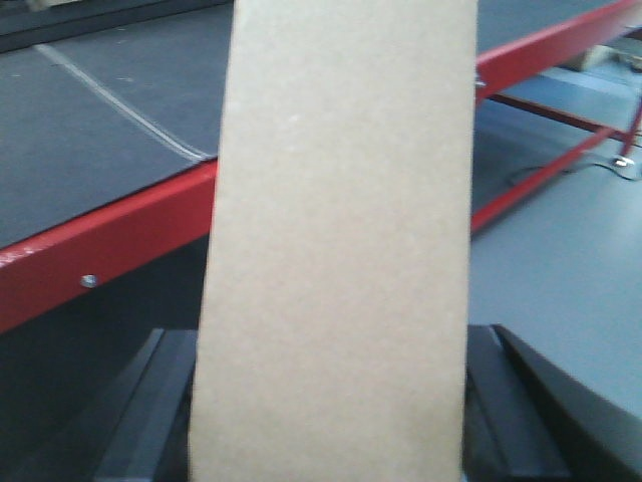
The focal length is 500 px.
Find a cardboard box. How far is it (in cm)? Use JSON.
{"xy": [341, 201], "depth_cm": 9.2}
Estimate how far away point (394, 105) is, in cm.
9.5
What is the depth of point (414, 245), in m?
0.091
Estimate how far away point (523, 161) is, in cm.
218.1
